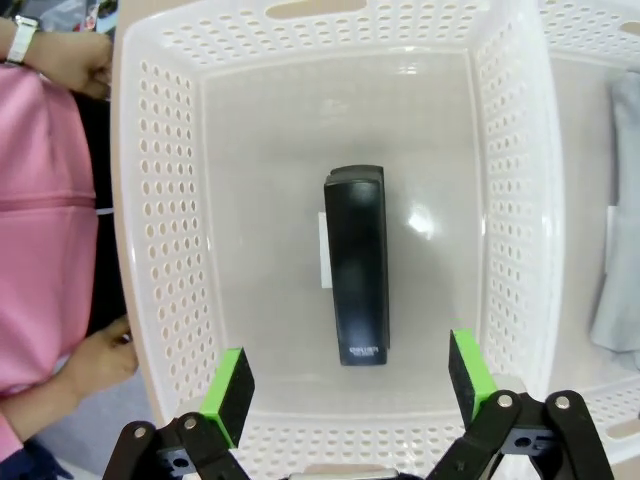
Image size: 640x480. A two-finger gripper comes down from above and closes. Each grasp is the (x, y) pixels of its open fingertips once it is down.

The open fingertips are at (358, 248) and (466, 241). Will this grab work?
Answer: No

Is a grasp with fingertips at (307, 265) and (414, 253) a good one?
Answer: Yes

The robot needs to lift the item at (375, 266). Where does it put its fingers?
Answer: [[318, 271], [403, 268]]

